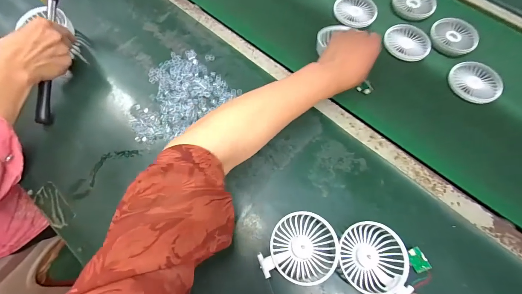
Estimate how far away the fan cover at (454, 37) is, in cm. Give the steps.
Edge pixels: (430, 37), (479, 37)
Actual span ≈ 9.9 cm
Apparent span = 479 - 430 = 49 px
Focal length ≈ 250 px
Distance = focal length · actual span / apparent span = 250 · 9.9 / 49 = 50.5 cm
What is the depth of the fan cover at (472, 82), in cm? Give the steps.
Edge pixels: (447, 81), (503, 82)
Actual span ≈ 10.5 cm
Apparent span = √((503 - 447)² + (82 - 81)²) = 56 px
Distance = focal length · actual span / apparent span = 250 · 10.5 / 56 = 46.9 cm
